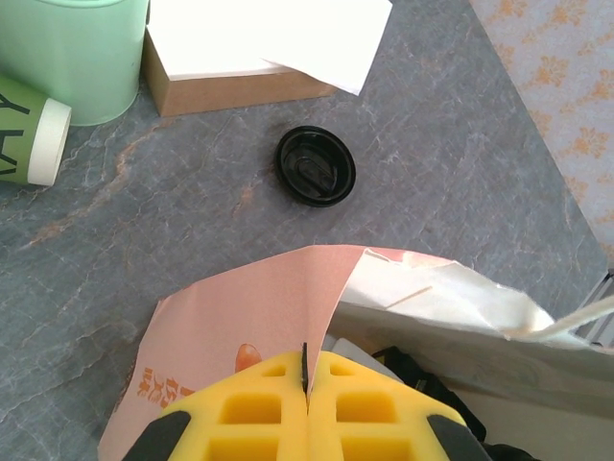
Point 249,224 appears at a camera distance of 14.4 inches.
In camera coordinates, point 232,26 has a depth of 14.2 inches.
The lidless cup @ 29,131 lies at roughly 9.5 inches from the camera.
